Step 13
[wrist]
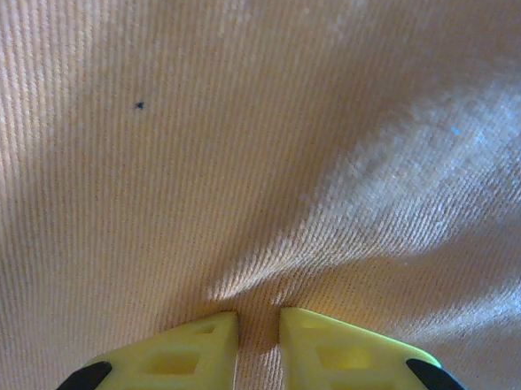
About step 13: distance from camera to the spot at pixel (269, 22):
2.4 inches
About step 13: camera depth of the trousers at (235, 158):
2.8 inches
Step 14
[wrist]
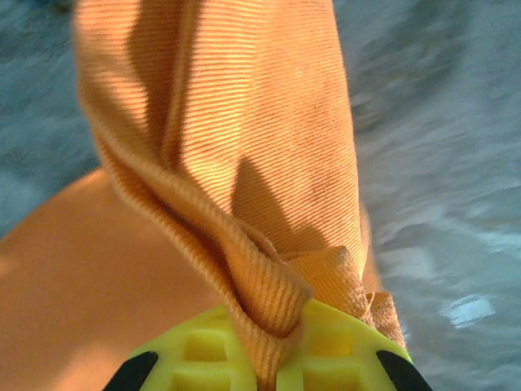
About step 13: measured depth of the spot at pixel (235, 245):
3.1 inches
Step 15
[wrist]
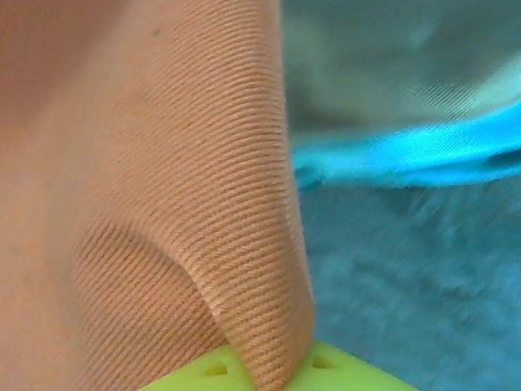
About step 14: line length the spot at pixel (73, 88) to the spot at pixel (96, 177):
3.0 inches
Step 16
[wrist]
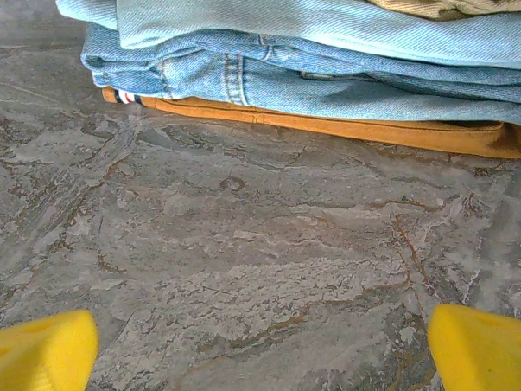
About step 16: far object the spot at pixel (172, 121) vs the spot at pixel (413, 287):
the spot at pixel (172, 121)
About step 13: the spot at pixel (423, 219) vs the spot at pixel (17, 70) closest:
the spot at pixel (17, 70)
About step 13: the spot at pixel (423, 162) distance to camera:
2.9 inches
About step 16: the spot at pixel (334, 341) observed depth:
5.9 inches
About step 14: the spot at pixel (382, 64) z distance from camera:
7.6 inches
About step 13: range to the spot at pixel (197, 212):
3.0 inches
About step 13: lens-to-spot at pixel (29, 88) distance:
2.4 inches
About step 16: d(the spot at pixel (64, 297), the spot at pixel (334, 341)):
5.0 inches
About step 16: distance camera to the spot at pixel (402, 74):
8.0 inches
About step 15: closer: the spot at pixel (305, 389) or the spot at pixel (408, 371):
the spot at pixel (305, 389)
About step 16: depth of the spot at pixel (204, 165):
8.3 inches
